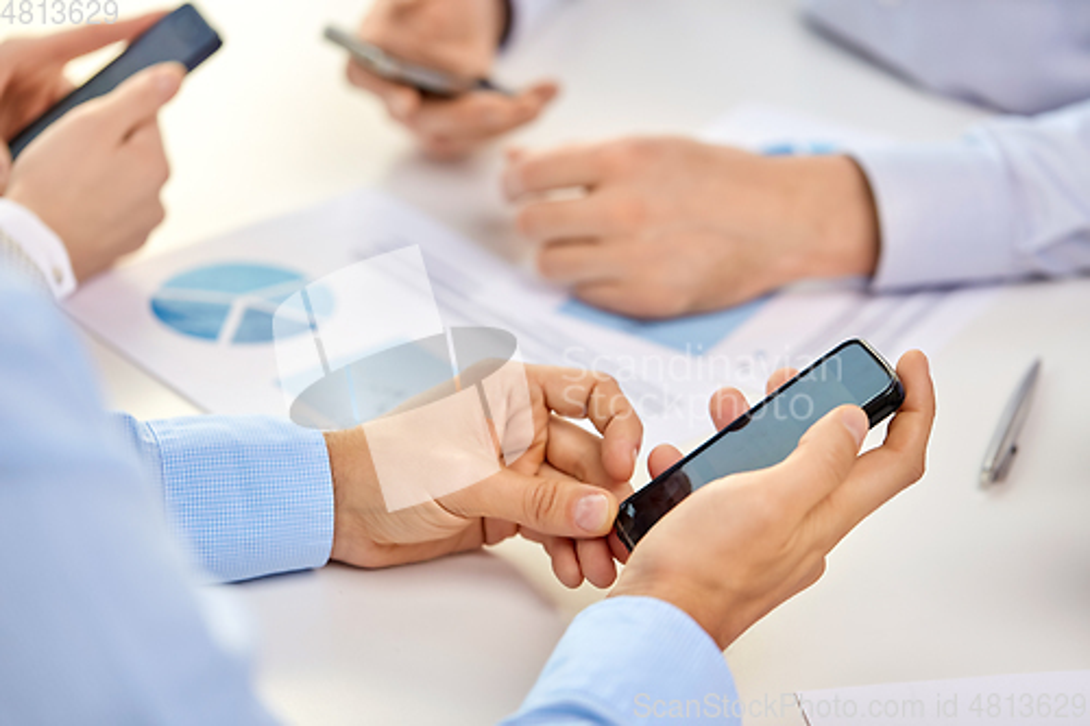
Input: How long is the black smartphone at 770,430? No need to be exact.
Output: about 12 cm
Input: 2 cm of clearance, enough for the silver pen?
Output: yes
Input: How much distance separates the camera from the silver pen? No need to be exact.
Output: about 61 cm
